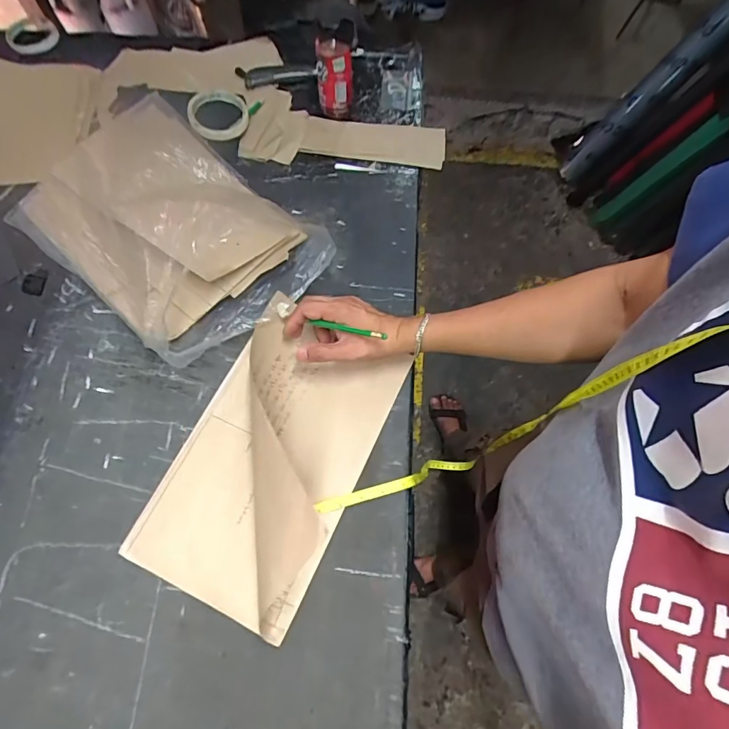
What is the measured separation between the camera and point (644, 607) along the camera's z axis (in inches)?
9.69

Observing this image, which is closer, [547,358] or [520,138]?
[547,358]

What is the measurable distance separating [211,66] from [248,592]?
0.879 metres

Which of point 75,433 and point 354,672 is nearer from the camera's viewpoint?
point 354,672

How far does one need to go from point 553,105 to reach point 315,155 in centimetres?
157.9

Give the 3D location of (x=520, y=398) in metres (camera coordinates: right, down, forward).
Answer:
(0.534, 0.115, 1.517)

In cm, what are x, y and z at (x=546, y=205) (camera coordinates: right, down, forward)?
(75.8, -66.3, 185.2)

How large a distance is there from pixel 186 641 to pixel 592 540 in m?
0.413

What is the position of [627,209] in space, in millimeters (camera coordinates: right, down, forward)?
(1021, -603, 1722)

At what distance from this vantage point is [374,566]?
0.489 metres

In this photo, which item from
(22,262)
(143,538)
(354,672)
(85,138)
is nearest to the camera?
(354,672)

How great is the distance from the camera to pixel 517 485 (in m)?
0.408

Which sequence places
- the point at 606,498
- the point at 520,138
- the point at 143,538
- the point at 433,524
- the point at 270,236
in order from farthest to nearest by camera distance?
the point at 520,138
the point at 433,524
the point at 270,236
the point at 143,538
the point at 606,498

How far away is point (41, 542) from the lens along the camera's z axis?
0.503m

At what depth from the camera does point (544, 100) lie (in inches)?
71.51

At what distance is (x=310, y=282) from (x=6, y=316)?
0.442 m

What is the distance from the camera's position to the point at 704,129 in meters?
1.536

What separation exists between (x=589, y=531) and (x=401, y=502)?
23.8cm

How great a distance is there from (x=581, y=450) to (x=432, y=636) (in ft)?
3.706

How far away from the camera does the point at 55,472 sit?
0.530 metres

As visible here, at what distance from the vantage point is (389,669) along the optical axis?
0.454m

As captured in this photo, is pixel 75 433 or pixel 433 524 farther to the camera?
pixel 433 524

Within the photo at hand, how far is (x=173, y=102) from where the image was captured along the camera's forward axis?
73.8 centimetres
